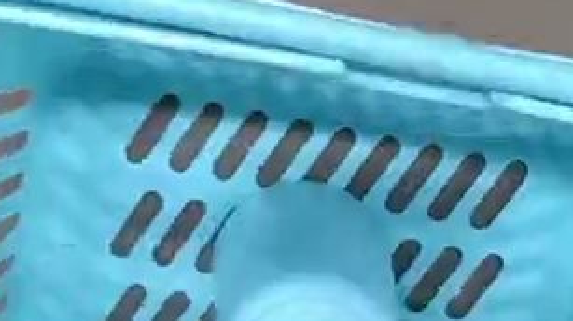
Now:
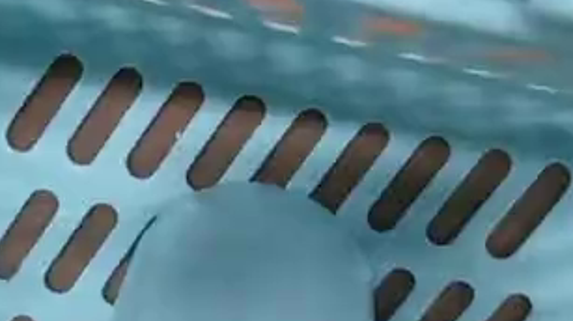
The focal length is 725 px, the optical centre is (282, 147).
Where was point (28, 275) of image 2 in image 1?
[141, 253]
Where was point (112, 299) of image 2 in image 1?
[205, 269]
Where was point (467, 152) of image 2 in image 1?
[454, 155]
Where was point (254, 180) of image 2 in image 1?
[305, 179]
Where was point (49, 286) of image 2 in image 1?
[156, 261]
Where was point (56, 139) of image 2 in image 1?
[162, 154]
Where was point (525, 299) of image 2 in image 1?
[498, 257]
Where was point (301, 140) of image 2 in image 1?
[338, 150]
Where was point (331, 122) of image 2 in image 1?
[359, 136]
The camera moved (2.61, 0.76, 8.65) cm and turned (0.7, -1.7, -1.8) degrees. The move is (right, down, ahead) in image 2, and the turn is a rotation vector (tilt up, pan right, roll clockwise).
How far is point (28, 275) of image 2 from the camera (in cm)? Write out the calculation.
Same point in image 1: (141, 253)
Lens distortion: small
With the camera's turn undone = (141, 253) rotated by (-0.7, 1.7, 1.8) degrees = (160, 257)
Disparity in x = 160 - 28 = 132 px
Pixels from centre = 160 - 282 = -122 px
Depth = (focal length * move right - pixels from centre * move ahead) / disparity = (725 * 2.61 - (-122) * 8.65) / 132 = (1892.25 - (-1055.3)) / 132 = 2947.55 / 132 = 22.3 cm
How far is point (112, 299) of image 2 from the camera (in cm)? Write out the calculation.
Same point in image 1: (205, 269)
Lens distortion: small
With the camera's turn undone = (205, 269) rotated by (-0.7, 1.7, 1.8) degrees = (223, 276)
Disparity in x = 223 - 112 = 111 px
Pixels from centre = 223 - 282 = -59 px
Depth = (focal length * move right - pixels from centre * move ahead) / disparity = (725 * 2.61 - (-59) * 8.65) / 111 = (1892.25 - (-510.35)) / 111 = 2402.6 / 111 = 21.6 cm
